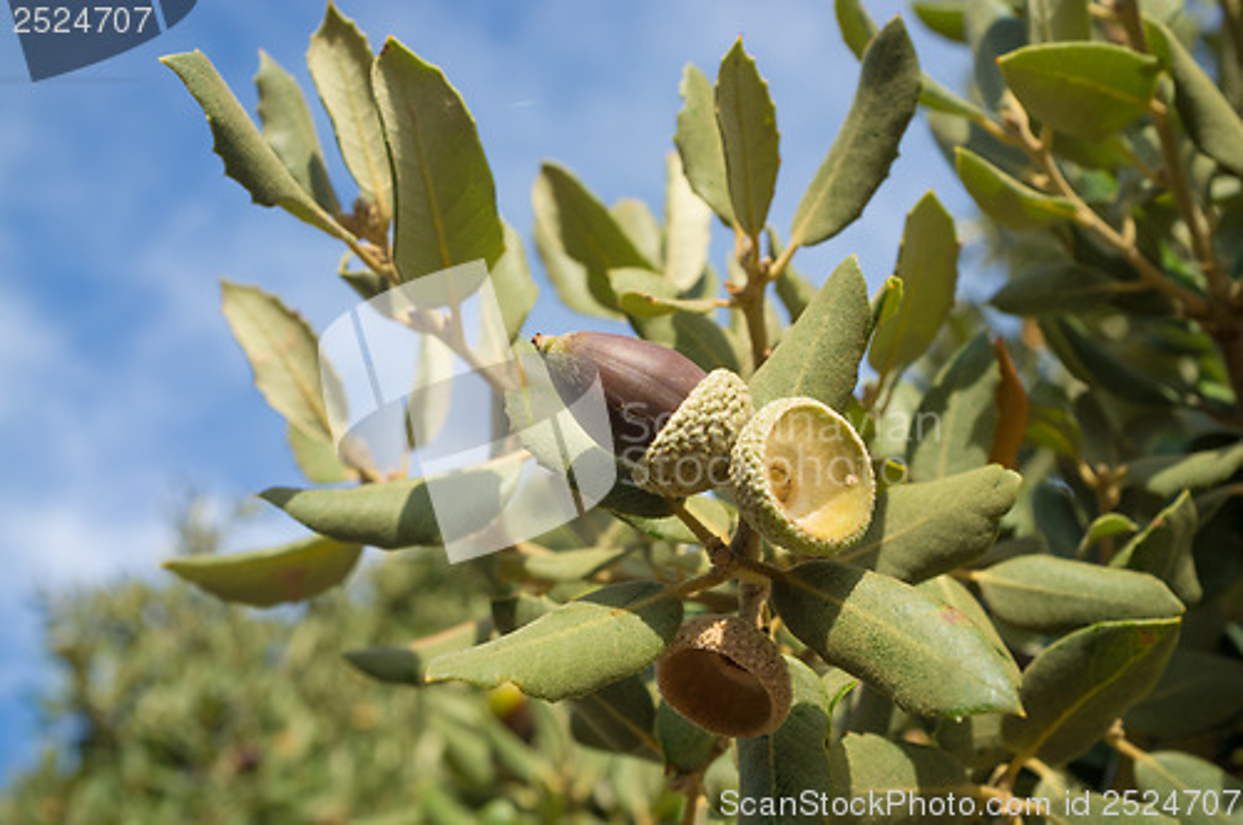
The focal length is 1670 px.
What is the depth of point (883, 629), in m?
0.208
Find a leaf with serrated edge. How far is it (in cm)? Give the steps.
Pixel: (575, 644)
Endpoints: (431, 679), (679, 612)
Size in pixels = sqrt((679 - 431)**2 + (679 - 612)**2) = 257 px
Real size ~ 3.2 cm
Depth = focal length * real size / size in pixels = 1670 * 3.2 / 257 = 20.8 cm
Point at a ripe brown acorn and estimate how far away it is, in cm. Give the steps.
Pixel: (622, 383)
Endpoints: (533, 339), (677, 408)
Size in pixels = sqrt((677 - 533)**2 + (408 - 339)**2) = 160 px
Real size ~ 2.1 cm
Depth = focal length * real size / size in pixels = 1670 * 2.1 / 160 = 21.9 cm
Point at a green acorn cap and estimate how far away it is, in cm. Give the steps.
Pixel: (804, 478)
Endpoints: (766, 406), (841, 547)
Size in pixels = sqrt((841 - 766)**2 + (547 - 406)**2) = 160 px
Real size ~ 2.0 cm
Depth = focal length * real size / size in pixels = 1670 * 2.0 / 160 = 20.9 cm
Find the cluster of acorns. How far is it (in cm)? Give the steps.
Pixel: (739, 458)
Endpoints: (669, 349), (784, 716)
Size in pixels = sqrt((784 - 669)**2 + (716 - 349)**2) = 385 px
Real size ~ 4.9 cm
Depth = focal length * real size / size in pixels = 1670 * 4.9 / 385 = 21.3 cm
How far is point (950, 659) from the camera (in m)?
0.202
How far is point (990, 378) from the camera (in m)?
0.280
